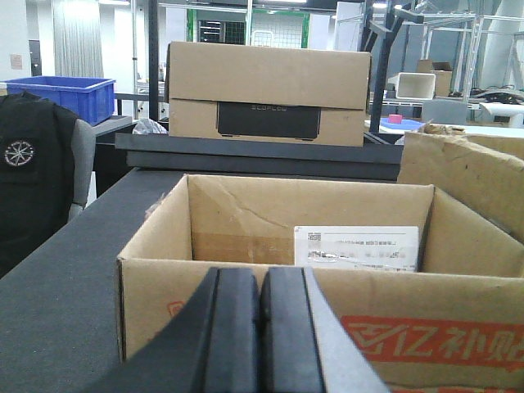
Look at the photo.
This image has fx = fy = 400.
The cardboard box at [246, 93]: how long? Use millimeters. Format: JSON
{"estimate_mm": 482}

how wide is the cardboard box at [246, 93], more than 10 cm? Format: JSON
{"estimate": true}

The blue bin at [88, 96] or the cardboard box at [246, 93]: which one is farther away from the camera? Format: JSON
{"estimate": "blue bin"}

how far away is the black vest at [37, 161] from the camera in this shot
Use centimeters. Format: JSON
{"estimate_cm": 109.2}

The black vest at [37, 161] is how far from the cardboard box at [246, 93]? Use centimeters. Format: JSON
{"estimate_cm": 60.1}

